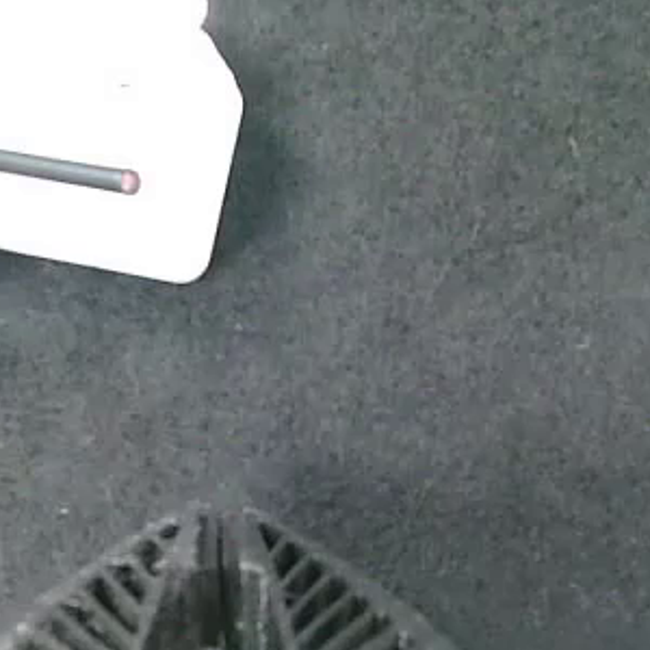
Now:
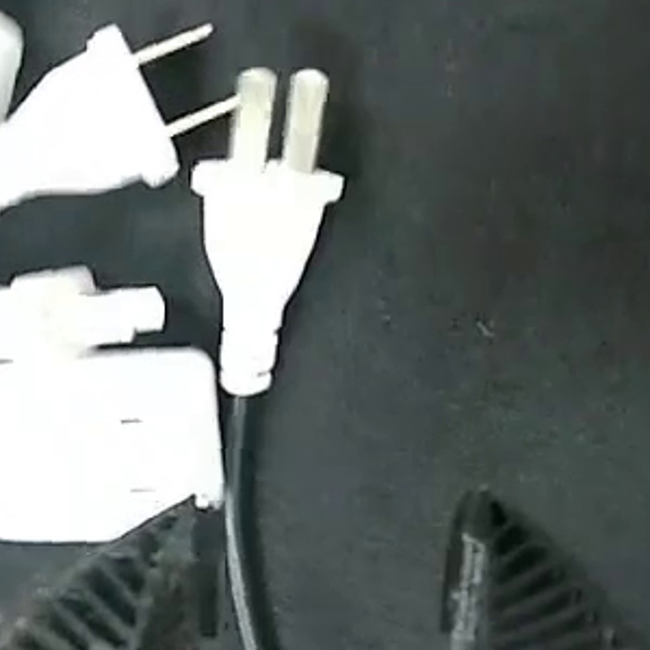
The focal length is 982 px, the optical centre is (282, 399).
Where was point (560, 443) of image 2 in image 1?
[637, 312]
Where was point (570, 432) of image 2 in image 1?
out of view
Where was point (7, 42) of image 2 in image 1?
out of view
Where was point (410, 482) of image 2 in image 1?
[439, 321]
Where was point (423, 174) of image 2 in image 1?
out of view
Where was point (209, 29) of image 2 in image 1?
out of view
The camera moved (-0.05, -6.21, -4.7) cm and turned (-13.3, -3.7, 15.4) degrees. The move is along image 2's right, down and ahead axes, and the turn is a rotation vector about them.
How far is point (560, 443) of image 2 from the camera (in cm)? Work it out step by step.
Same point in image 1: (637, 312)
Lens distortion: small
Corrected for the turn = (637, 312) rotated by (13.3, 3.7, -15.4) degrees = (663, -41)
Shift in y = -41 - 443 = -484 px
Pixels from centre = -41 - 399 = -440 px
Depth = (focal length * move down - pixels from centre * move ahead) / shift = (982 * (-6.21) - (-440) * (-4.7)) / (-484) = (-6098.22 - 2068) / (-484) = -8166.22 / (-484) = 16.9 cm
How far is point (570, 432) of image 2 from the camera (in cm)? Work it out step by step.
Same point in image 1: out of view, so can't triangulate
Depth: about 16.9 cm
